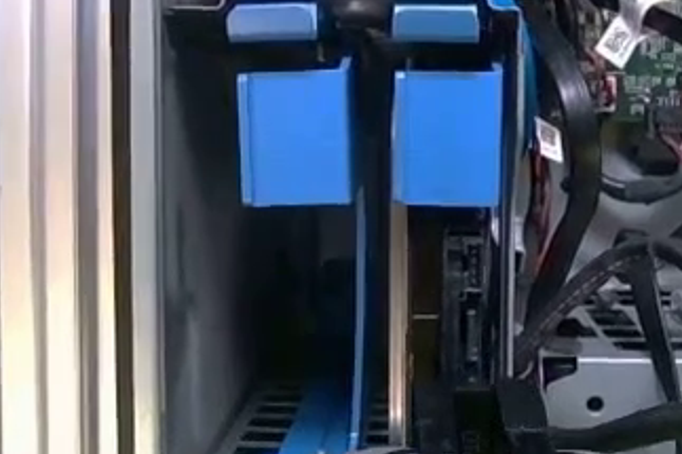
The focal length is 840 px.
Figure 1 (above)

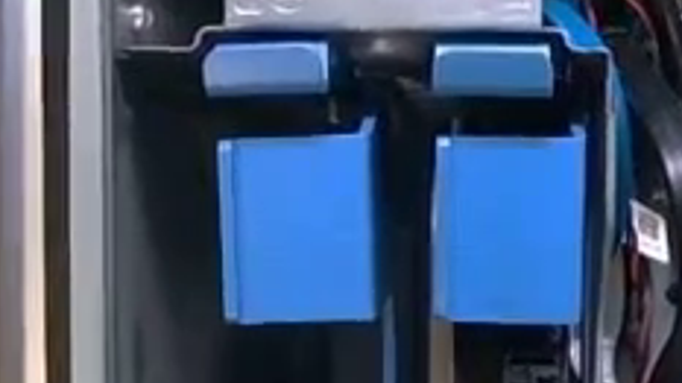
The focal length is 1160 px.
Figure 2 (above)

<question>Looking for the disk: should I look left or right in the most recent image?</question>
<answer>Right.</answer>
